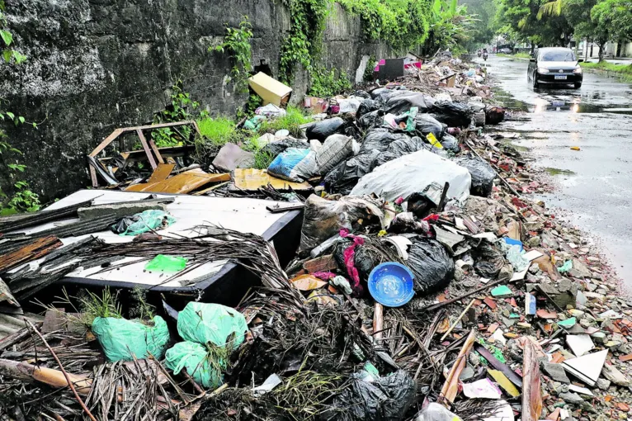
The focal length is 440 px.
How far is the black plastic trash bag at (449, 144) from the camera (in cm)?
650.4
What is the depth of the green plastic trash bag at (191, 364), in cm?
216.2
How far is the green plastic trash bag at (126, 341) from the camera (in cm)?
225.2
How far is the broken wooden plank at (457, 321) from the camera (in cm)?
298.6
